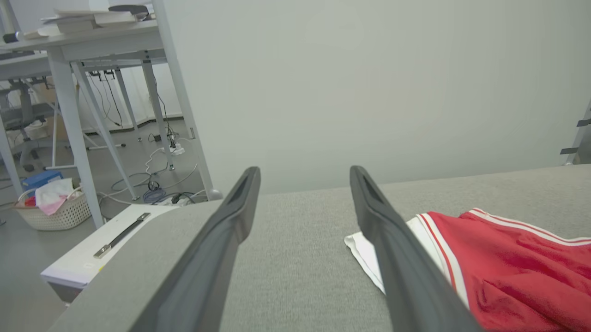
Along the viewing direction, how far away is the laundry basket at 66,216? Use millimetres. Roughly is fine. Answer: 986 mm
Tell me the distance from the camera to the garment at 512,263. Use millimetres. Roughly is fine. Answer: 239 mm
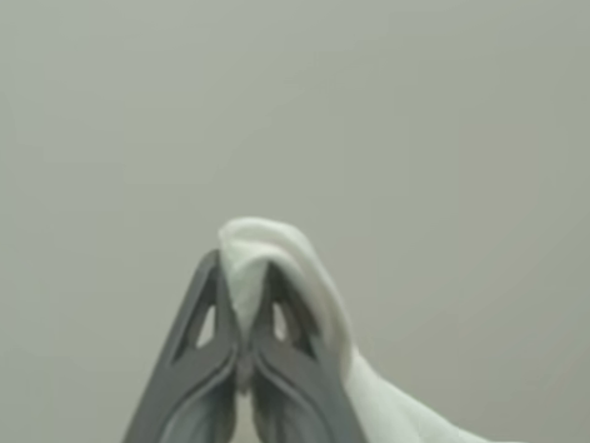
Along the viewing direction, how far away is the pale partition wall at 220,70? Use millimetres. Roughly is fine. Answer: 611 mm
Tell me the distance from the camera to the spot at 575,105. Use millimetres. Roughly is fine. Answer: 706 mm
